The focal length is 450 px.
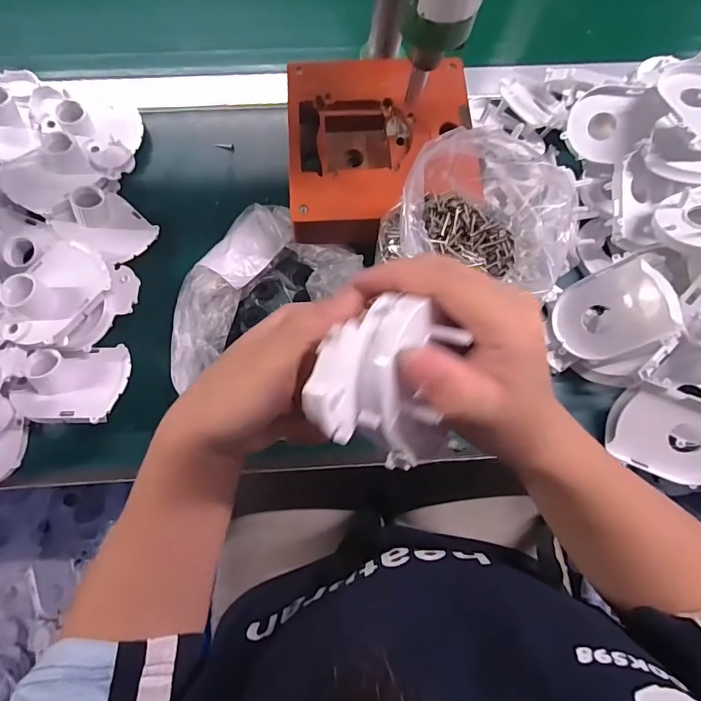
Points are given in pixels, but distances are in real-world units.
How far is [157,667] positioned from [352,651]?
0.368 ft

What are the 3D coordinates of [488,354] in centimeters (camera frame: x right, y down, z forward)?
(5.8, 0.1, 19.2)

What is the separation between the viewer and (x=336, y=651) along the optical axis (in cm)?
24.6

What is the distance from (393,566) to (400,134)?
0.330m

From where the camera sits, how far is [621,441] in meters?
0.369

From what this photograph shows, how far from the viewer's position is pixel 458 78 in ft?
1.208

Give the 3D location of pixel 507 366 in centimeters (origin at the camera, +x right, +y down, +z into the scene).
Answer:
(6.4, 0.6, 18.9)

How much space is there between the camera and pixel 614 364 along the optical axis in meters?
0.357

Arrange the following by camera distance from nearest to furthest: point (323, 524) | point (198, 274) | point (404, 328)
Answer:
point (404, 328) → point (198, 274) → point (323, 524)

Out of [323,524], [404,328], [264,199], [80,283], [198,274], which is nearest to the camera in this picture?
[404,328]

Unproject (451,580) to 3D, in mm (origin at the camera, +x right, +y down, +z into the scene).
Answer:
(61, 138, 287)

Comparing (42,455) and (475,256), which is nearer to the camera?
(475,256)

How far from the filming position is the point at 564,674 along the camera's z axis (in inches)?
8.73

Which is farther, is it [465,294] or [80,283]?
[80,283]

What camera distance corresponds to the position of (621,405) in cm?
36.4

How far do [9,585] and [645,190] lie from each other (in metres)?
0.895

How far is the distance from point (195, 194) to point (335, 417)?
0.328 m

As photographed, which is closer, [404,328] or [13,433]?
[404,328]

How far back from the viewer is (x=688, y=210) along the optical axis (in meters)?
0.353

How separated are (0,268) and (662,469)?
544 mm

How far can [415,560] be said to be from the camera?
12.47 inches

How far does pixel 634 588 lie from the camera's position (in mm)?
286

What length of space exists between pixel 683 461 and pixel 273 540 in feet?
1.238
